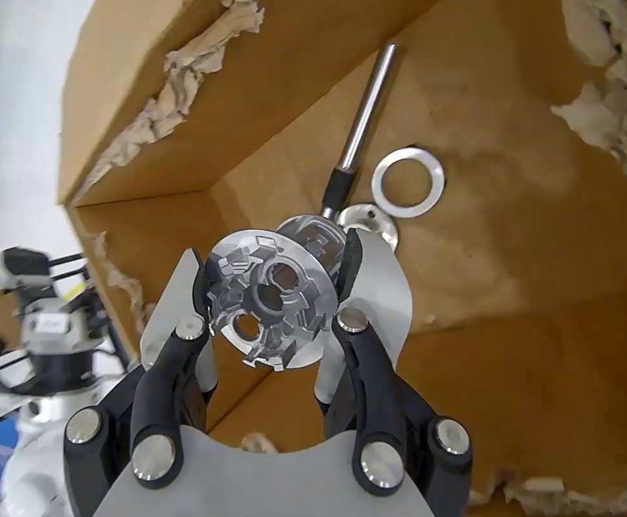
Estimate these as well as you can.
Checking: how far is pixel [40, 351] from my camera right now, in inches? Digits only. 10.7
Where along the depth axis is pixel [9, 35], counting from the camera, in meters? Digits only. 1.811
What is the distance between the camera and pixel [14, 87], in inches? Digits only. 78.5
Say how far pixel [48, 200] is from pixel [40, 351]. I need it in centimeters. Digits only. 276.4
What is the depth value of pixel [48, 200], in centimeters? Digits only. 221.8
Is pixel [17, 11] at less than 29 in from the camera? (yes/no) No
